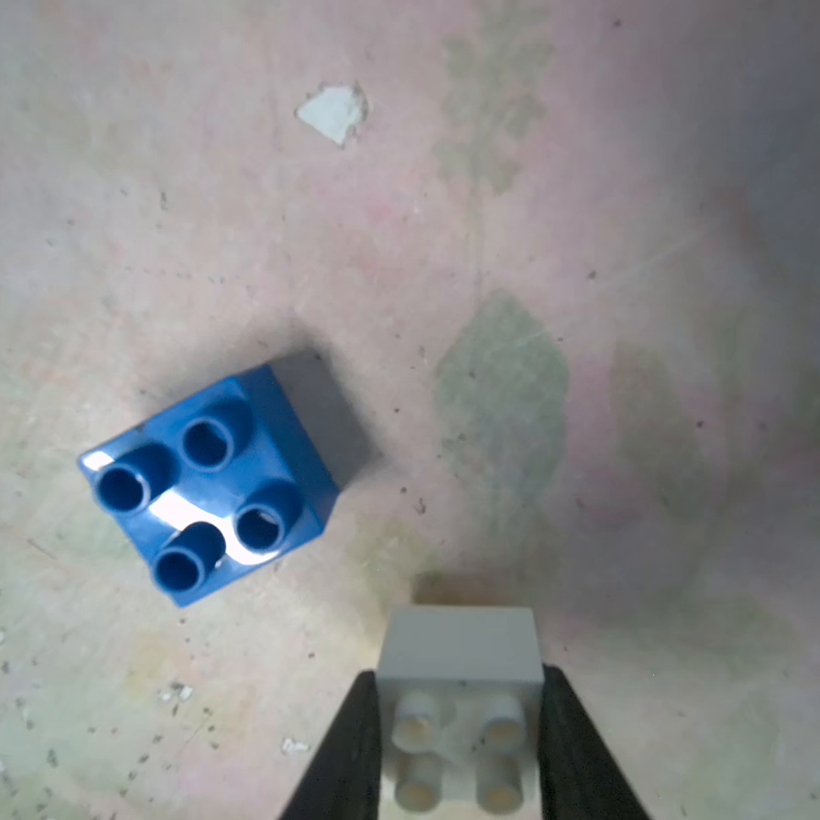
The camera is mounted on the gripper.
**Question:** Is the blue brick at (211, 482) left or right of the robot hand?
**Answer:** left

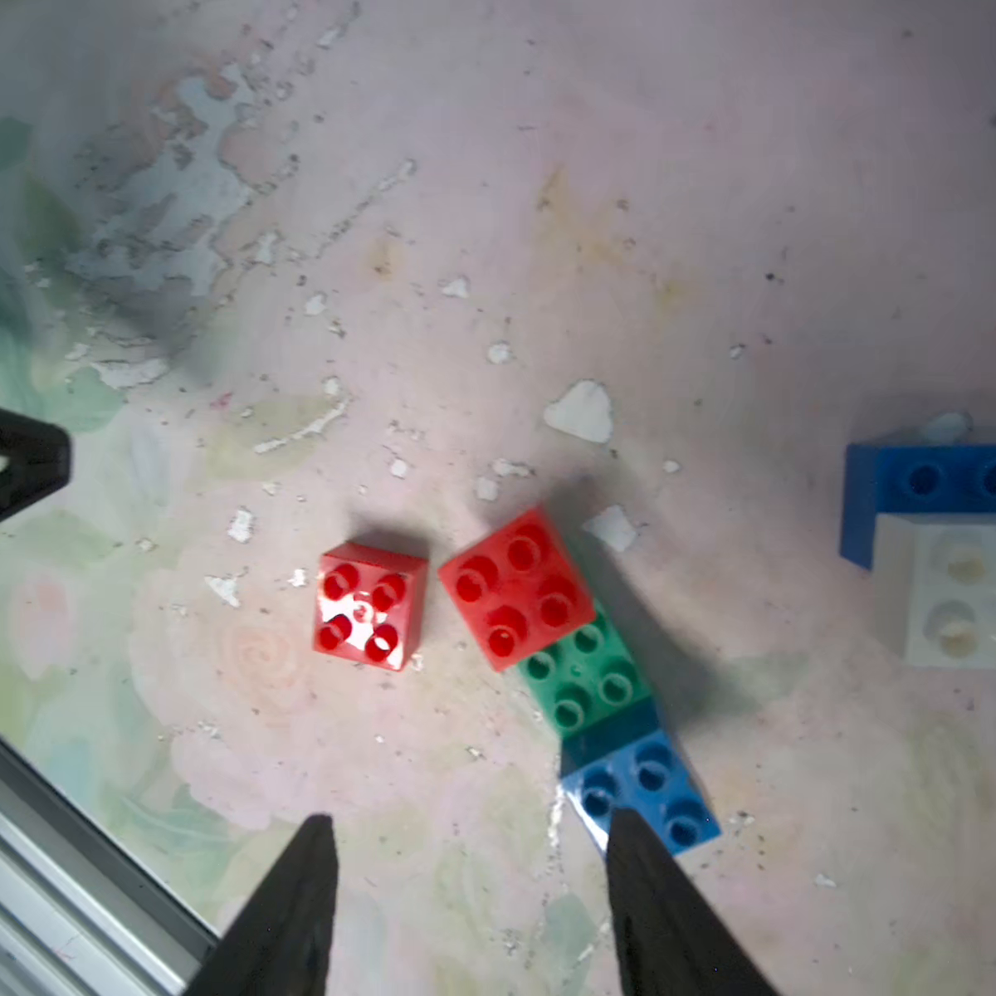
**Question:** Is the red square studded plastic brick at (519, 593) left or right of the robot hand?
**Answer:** right

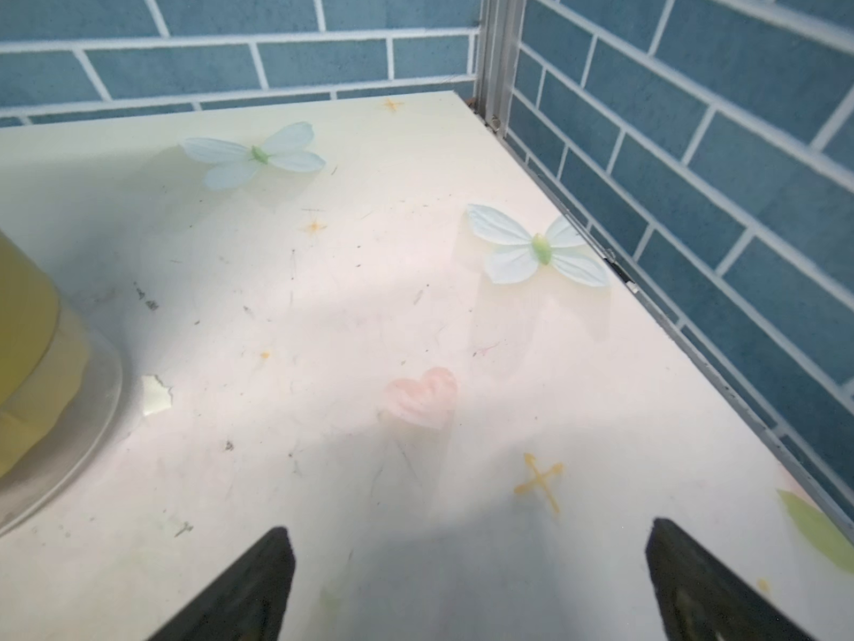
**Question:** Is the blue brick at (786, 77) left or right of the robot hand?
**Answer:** right

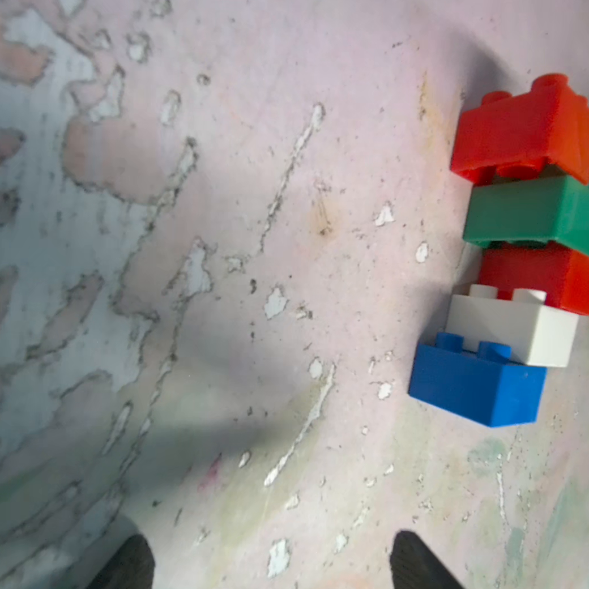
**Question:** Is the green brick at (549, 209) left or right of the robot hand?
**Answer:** right

